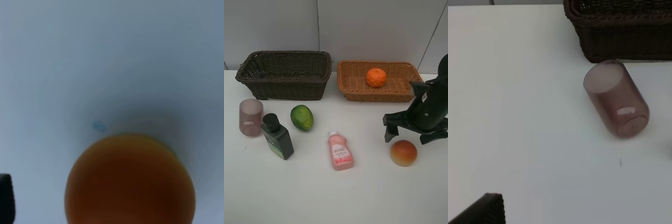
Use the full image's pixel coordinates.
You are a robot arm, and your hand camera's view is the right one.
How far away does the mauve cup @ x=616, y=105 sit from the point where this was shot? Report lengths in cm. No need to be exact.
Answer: about 41 cm
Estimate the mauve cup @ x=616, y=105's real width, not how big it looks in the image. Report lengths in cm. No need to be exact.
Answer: about 6 cm
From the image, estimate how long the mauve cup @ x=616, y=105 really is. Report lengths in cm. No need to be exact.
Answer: about 11 cm
